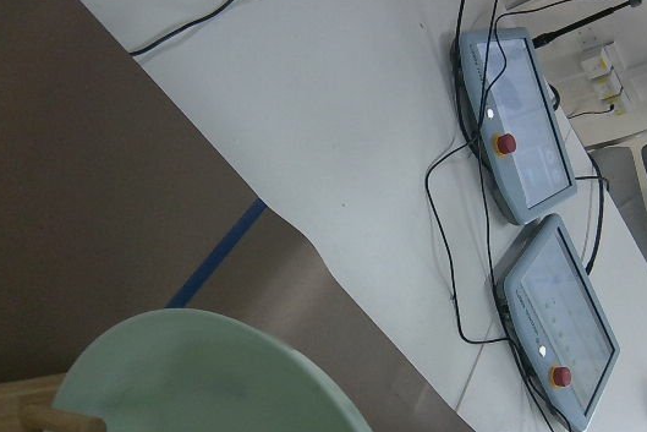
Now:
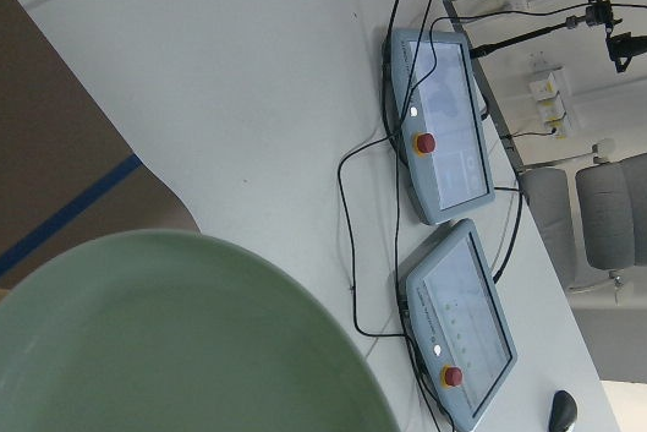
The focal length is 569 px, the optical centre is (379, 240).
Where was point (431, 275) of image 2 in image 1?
[527, 276]
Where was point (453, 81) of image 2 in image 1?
[522, 76]
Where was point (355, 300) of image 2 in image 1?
[457, 310]
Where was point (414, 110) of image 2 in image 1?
[490, 112]
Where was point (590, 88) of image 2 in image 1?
[646, 60]
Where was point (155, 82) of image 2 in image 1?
[253, 122]
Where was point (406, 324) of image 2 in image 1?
[508, 328]
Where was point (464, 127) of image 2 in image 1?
[539, 122]
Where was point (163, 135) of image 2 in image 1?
[265, 172]
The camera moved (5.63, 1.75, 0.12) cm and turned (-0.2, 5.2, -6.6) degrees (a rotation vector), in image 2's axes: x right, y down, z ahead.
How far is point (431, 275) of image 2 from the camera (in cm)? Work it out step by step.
Match in image 1: (527, 276)
Lens distortion: small
Corrected for the turn = (527, 276) rotated by (0.2, -5.2, 6.6) degrees = (468, 287)
Shift in x = 468 - 431 = 37 px
Pixels from centre = 468 - 379 = 89 px
Depth = (focal length * move right - pixels from centre * move ahead) / shift = (569 * 5.63 - 89 * 0.12) / 37 = (3203.47 - 10.68) / 37 = 3192.79 / 37 = 86.3 cm
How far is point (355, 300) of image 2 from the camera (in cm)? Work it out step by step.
Match in image 1: (457, 310)
Lens distortion: small
Corrected for the turn = (457, 310) rotated by (0.2, -5.2, 6.6) degrees = (397, 313)
Shift in x = 397 - 355 = 42 px
Pixels from centre = 397 - 379 = 18 px
Depth = (focal length * move right - pixels from centre * move ahead) / shift = (569 * 5.63 - 18 * 0.12) / 42 = (3203.47 - 2.16) / 42 = 3201.31 / 42 = 76.2 cm
